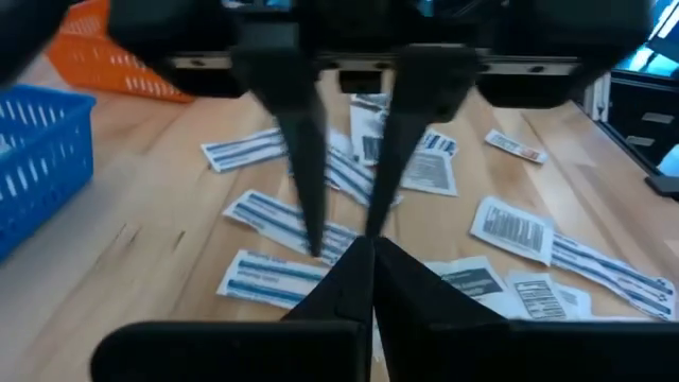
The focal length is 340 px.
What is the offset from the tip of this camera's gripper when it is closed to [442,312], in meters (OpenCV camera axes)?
(0.008, 0.002, -0.049)

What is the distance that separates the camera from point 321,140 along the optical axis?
0.437 feet

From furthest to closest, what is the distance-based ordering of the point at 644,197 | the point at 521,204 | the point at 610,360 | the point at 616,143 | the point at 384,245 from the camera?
1. the point at 616,143
2. the point at 644,197
3. the point at 521,204
4. the point at 384,245
5. the point at 610,360

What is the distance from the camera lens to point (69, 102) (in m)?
0.217

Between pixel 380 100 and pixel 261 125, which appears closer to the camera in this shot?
pixel 261 125

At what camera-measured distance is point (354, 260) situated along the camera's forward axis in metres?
0.086

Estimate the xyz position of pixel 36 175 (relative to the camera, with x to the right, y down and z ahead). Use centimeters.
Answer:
(-17.1, -1.0, 19.0)

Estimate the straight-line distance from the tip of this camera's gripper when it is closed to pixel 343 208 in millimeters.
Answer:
144

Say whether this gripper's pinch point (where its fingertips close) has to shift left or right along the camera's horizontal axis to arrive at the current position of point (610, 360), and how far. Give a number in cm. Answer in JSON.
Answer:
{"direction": "right", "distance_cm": 1.8}

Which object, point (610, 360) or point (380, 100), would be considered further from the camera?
point (380, 100)

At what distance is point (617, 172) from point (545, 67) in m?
0.294

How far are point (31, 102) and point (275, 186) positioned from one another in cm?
16.5

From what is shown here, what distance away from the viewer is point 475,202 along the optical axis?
0.278 m

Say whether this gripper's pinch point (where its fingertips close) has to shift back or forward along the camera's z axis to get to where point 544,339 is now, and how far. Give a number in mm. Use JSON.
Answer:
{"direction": "back", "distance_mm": 75}

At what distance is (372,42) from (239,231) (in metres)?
0.150

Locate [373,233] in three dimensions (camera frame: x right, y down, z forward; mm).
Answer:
(13, 16, 135)

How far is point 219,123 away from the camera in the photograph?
1.049ft

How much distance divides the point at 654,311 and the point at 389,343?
23.0 centimetres

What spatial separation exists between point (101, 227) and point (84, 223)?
1.2 cm

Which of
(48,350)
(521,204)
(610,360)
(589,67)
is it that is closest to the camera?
(610,360)

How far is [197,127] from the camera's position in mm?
310

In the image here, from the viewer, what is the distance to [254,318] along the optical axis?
0.586ft

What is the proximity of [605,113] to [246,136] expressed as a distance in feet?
1.485

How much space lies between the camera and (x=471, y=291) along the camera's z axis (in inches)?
8.07

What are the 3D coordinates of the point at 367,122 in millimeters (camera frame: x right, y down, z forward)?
(26, -72, 347)

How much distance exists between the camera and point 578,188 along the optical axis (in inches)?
12.33
